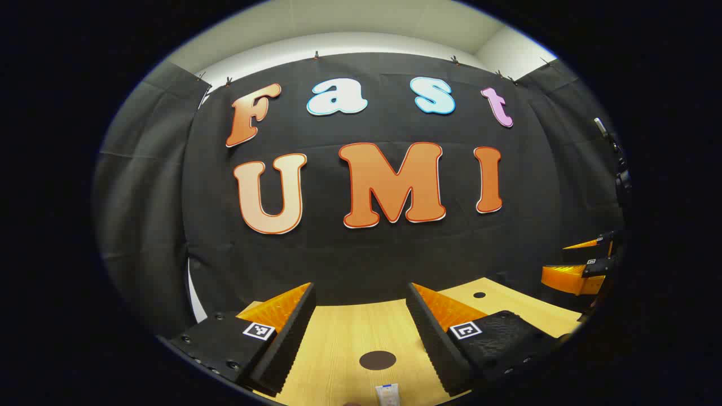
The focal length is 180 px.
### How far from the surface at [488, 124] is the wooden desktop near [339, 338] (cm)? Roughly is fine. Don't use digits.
one hundred seventeen centimetres

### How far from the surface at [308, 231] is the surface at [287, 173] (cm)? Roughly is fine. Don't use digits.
twenty-seven centimetres

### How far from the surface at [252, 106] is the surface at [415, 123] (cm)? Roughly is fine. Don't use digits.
seventy-four centimetres

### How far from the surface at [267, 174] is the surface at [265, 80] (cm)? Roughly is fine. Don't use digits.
fifty-eight centimetres

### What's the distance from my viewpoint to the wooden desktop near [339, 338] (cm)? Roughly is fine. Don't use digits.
forty-seven centimetres

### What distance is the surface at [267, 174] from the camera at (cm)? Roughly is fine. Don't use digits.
sixty-five centimetres

